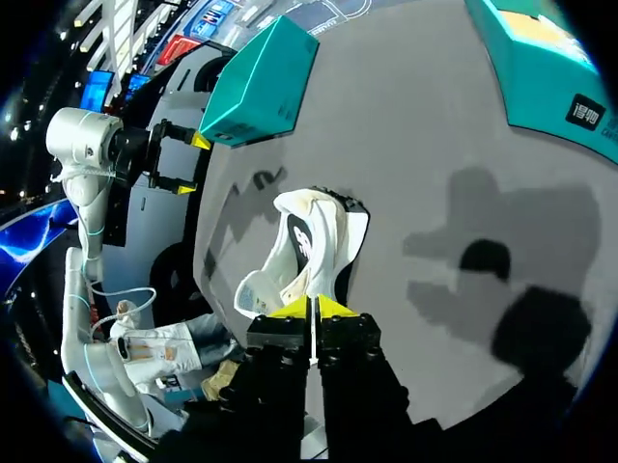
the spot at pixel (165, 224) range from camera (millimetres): 2051
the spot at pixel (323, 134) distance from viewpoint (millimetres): 358
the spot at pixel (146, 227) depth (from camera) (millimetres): 1861
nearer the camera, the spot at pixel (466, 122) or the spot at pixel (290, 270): spot at pixel (466, 122)
